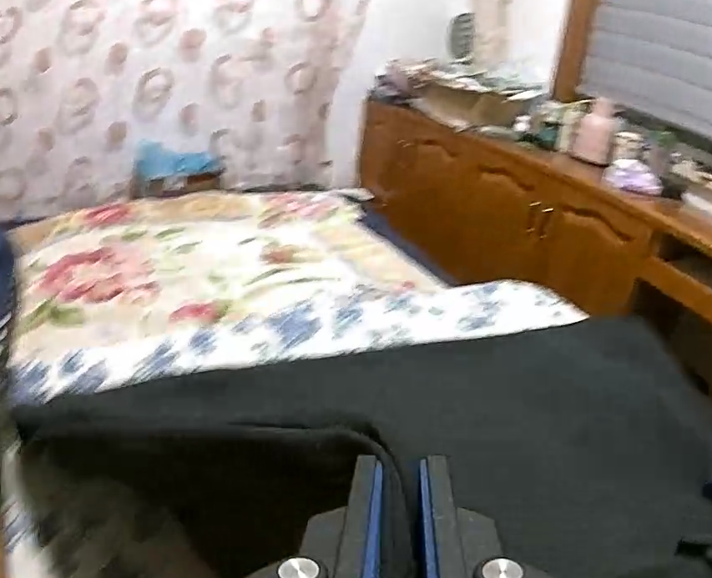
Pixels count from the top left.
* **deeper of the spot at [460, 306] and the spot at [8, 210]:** spot at [8, 210]
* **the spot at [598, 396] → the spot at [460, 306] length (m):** 0.16
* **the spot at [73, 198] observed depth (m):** 1.70
